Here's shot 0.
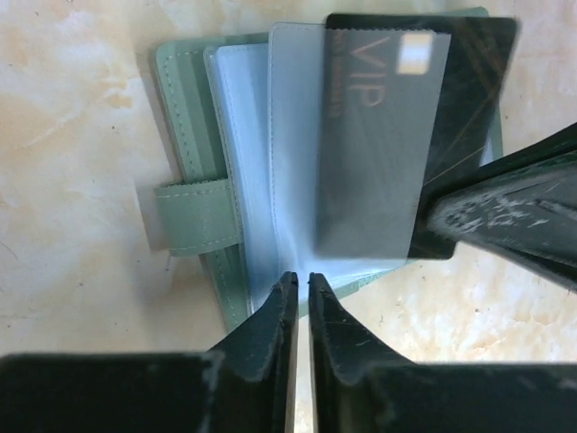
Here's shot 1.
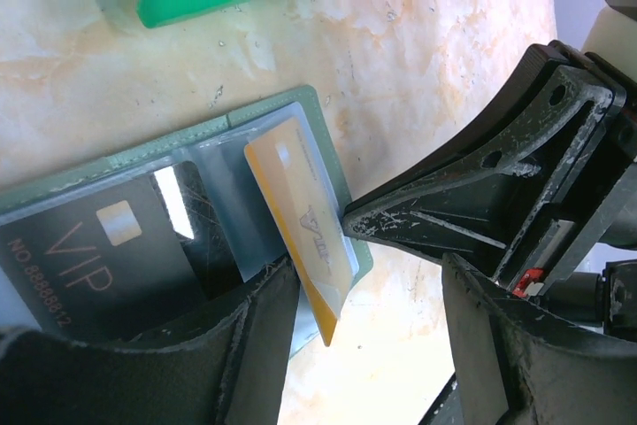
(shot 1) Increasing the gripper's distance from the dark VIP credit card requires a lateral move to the right.
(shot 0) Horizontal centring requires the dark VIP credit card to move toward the left.
